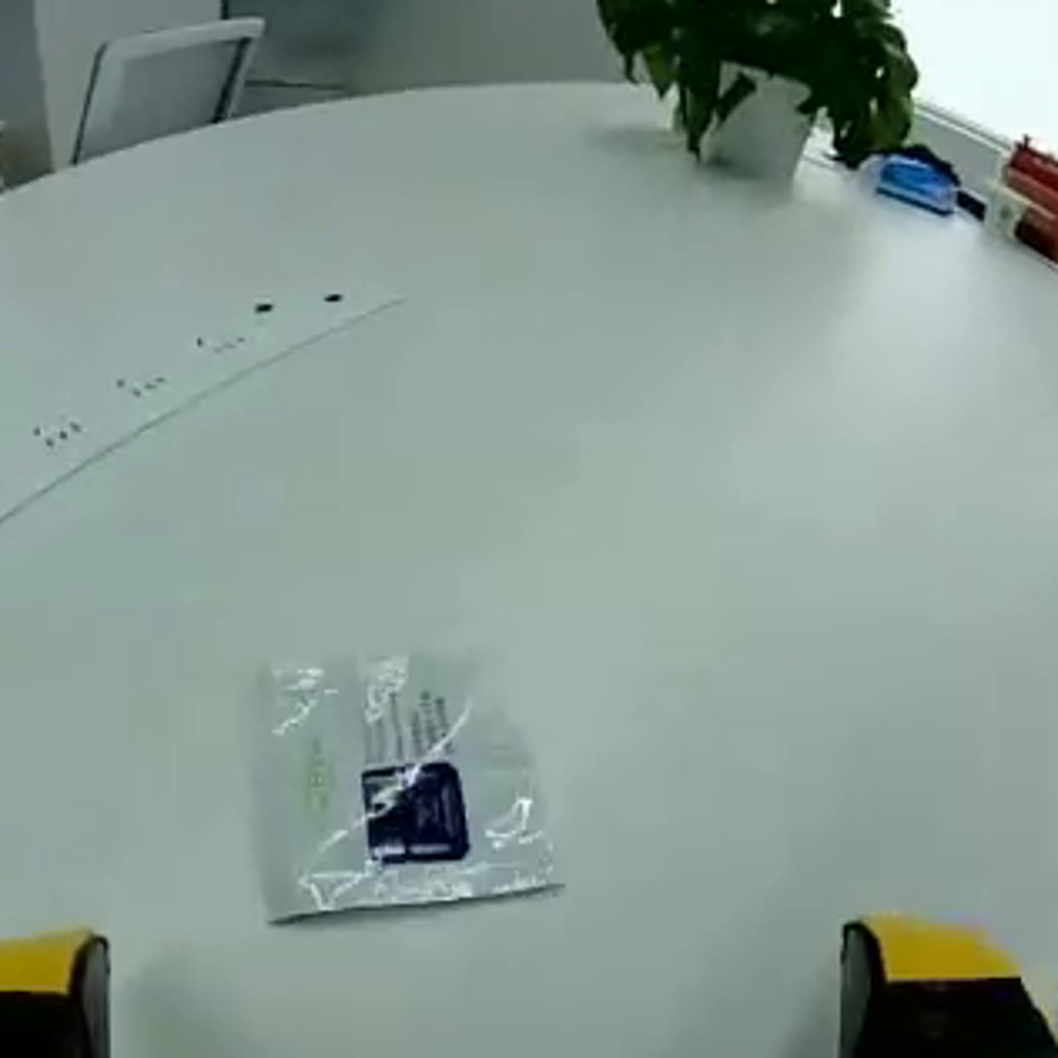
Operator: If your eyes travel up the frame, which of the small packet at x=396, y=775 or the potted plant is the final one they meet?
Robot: The potted plant
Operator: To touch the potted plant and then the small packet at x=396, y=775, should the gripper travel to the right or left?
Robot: Left
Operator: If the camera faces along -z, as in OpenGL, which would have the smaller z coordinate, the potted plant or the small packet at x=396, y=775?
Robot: The potted plant
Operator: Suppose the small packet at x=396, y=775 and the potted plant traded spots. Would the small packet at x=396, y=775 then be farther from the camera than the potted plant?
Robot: Yes
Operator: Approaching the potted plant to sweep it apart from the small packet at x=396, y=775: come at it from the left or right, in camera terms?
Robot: Left
